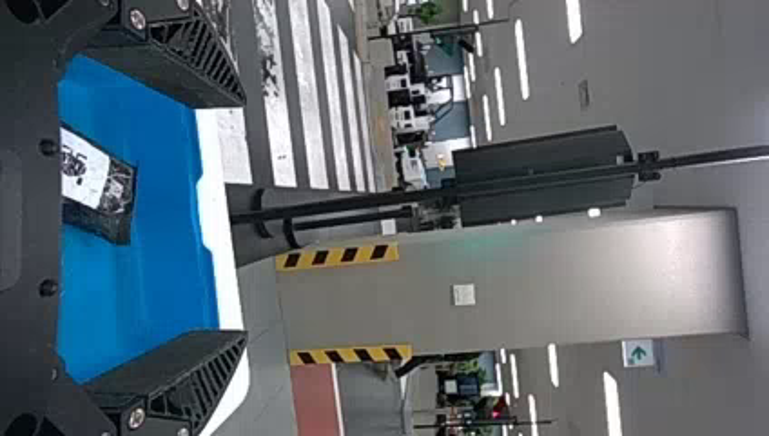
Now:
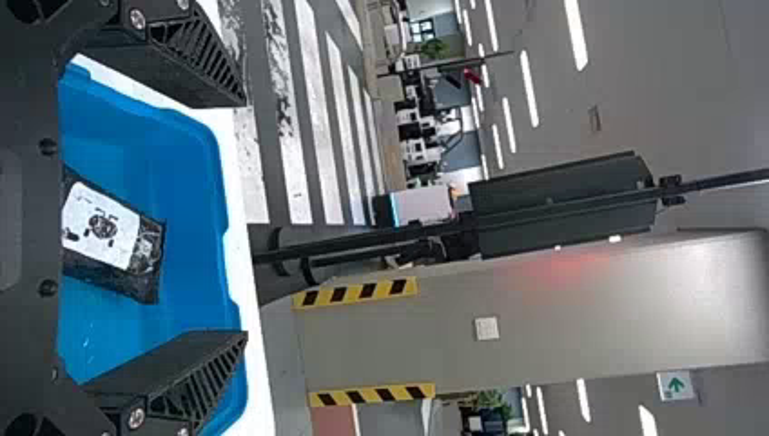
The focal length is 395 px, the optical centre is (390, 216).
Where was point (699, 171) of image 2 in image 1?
[675, 149]
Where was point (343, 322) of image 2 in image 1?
[324, 284]
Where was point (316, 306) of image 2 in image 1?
[298, 268]
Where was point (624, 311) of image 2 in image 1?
[596, 282]
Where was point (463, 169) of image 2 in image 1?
[451, 140]
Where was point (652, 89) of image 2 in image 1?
[642, 66]
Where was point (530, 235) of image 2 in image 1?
[510, 204]
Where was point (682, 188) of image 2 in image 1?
[659, 164]
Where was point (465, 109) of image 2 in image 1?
[456, 78]
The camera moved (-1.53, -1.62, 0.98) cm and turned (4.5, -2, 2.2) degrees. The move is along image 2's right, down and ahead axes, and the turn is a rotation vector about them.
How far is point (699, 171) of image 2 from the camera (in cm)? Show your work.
Same point in image 1: (675, 149)
Lens distortion: small
Without the rotation = (675, 149) rotated by (-4.5, 2, -2.2) degrees = (691, 168)
Disparity in x = 691 - 699 = -8 px, too small to triangulate
Estimated depth ≈ 259.7 cm
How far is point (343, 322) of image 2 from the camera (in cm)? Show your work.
Same point in image 1: (324, 284)
Lens distortion: small
Without the rotation = (324, 284) rotated by (-4.5, 2, -2.2) degrees = (340, 318)
Disparity in y = 318 - 322 = -4 px, too small to triangulate
Estimated depth ≈ 245.1 cm
